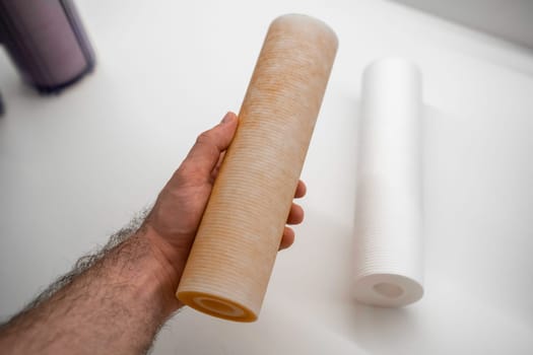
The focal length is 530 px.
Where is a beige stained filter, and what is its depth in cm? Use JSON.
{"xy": [261, 172], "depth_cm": 41.5}
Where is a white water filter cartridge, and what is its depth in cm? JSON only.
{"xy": [390, 186], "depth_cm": 52.0}
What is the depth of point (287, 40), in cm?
44.8
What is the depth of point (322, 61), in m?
0.453
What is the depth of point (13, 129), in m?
0.638
